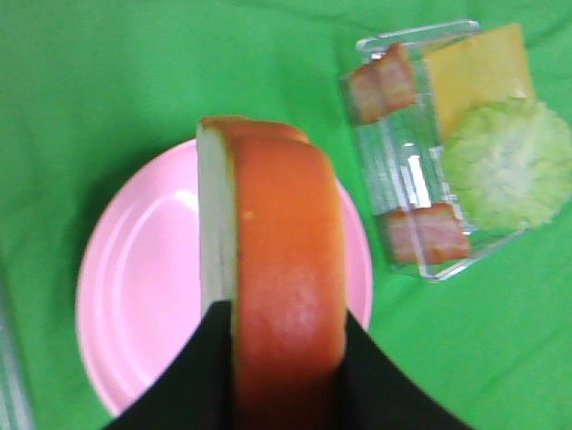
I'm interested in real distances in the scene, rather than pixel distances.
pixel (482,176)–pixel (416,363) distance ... 17.2 centimeters
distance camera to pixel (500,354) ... 53.1 centimeters
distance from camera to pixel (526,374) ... 54.9 centimeters
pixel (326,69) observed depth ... 44.7 centimeters
